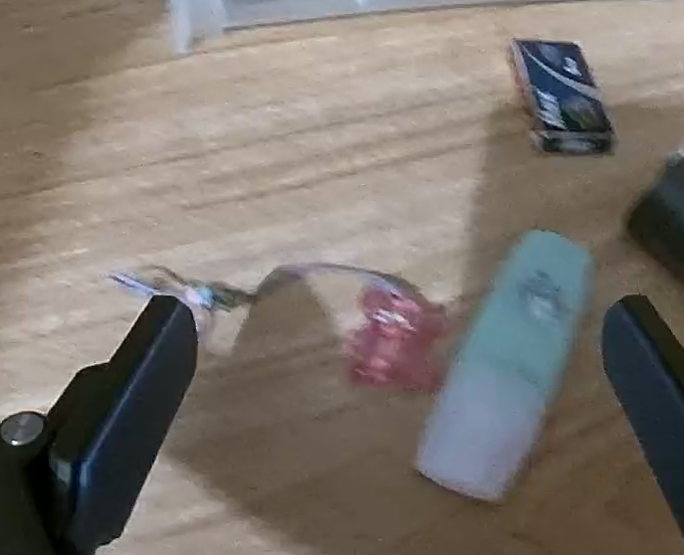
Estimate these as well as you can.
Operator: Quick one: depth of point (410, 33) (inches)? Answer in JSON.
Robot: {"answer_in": 8.2}
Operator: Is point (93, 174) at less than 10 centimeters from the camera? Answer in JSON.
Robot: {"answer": false}
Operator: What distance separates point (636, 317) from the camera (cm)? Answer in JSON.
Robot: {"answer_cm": 9.9}
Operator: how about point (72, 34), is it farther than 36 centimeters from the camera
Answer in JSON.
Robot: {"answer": false}
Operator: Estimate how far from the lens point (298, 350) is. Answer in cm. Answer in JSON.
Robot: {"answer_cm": 15.1}
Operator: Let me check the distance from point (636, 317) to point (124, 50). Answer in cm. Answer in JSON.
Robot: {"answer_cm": 18.6}
